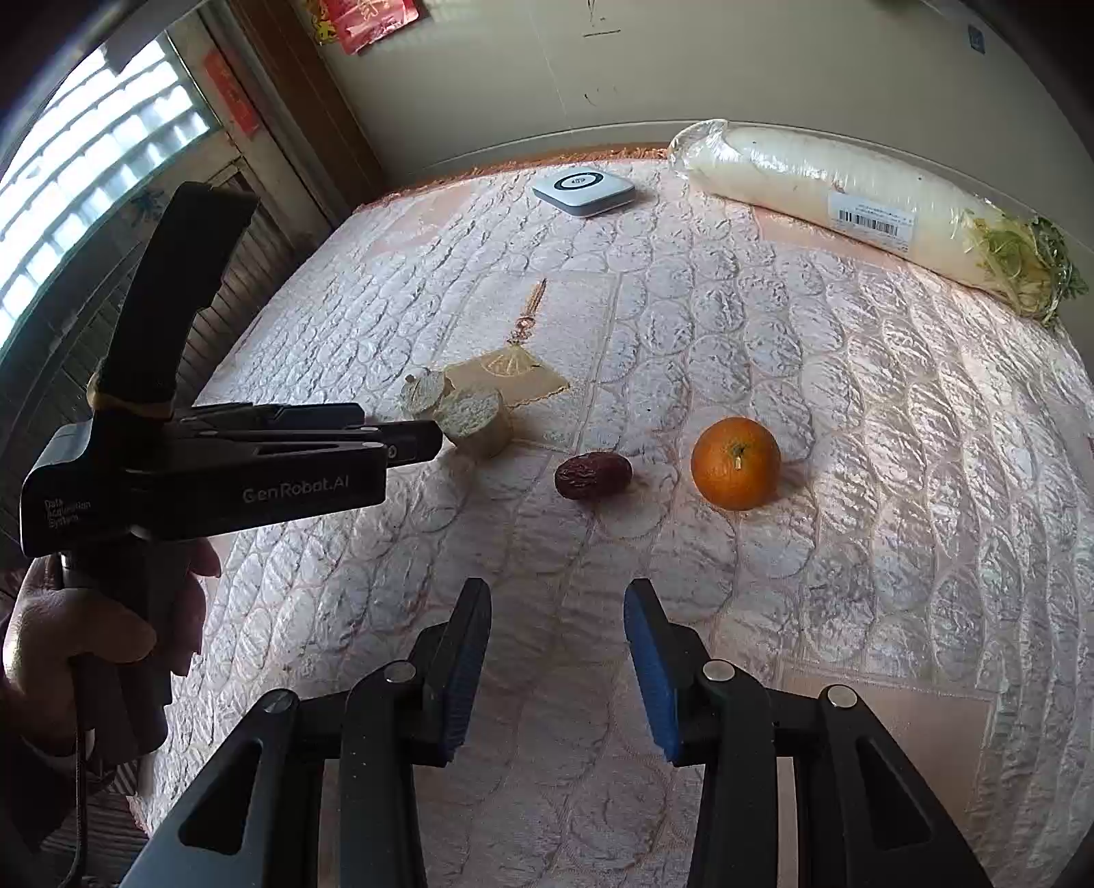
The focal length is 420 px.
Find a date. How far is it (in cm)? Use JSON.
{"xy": [592, 475], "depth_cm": 15.4}
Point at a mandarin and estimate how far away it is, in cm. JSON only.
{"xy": [736, 463], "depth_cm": 12.7}
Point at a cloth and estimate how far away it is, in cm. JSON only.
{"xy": [889, 479], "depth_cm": 13.0}
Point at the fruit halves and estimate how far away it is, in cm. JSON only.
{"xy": [465, 410], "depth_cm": 18.4}
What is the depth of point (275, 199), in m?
0.464
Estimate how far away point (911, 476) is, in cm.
12.7
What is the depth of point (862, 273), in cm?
18.4
